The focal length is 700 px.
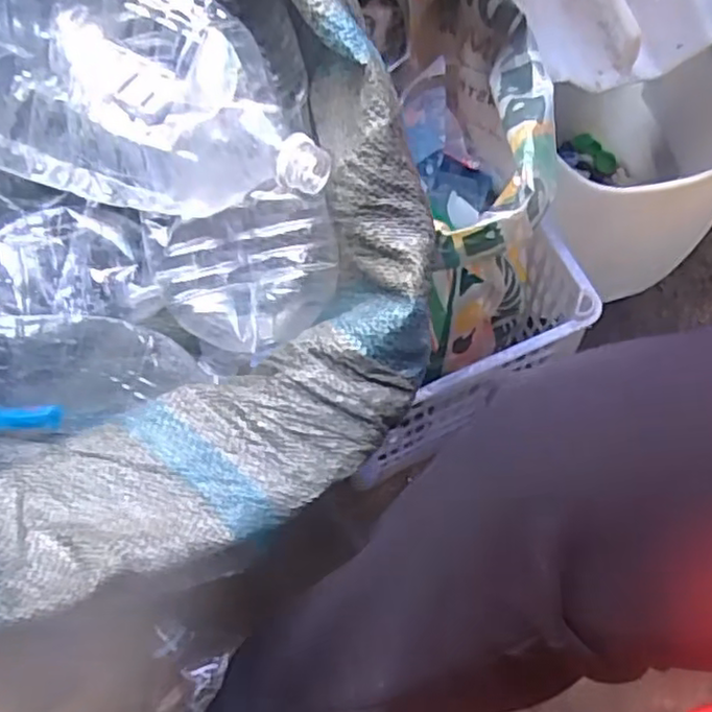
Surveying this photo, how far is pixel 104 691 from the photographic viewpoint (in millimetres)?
619

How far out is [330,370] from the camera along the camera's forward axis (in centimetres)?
41.6

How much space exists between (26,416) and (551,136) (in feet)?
1.50

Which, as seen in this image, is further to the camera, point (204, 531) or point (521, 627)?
point (204, 531)

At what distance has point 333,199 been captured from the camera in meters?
0.43

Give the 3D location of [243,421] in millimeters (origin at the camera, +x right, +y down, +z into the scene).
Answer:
(-66, 41, 424)

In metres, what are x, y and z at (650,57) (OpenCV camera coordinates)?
(0.282, -0.281, 0.657)

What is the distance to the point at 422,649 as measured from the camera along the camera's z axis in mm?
295

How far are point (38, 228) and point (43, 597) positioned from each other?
28.7 centimetres

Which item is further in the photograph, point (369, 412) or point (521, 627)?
point (369, 412)

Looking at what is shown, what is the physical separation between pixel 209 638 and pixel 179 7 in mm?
480

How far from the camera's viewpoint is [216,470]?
40.2cm

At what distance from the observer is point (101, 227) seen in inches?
21.25

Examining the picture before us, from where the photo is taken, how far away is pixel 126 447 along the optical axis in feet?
1.34

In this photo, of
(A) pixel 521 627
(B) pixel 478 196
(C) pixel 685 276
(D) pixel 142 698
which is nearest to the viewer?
(A) pixel 521 627

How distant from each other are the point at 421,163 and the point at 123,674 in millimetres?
549

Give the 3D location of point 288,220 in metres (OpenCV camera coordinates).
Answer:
(-0.046, -0.094, 0.503)

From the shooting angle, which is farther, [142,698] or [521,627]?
[142,698]

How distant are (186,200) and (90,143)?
0.223ft

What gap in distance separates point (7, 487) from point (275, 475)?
153mm

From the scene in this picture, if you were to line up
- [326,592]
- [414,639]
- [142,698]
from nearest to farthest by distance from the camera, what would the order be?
[414,639]
[326,592]
[142,698]

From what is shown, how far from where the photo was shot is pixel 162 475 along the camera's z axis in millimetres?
402

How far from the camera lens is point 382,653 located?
0.32 m
